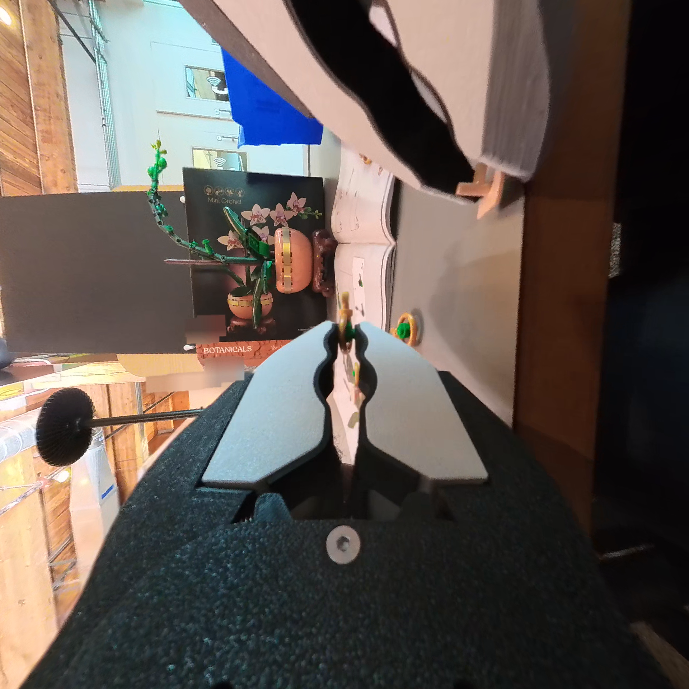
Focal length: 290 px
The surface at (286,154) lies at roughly 4.5 meters from the camera.
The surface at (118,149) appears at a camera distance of 4.0 meters.
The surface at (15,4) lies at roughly 3.2 meters from the camera.
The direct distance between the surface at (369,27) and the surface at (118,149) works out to 5.7 meters.
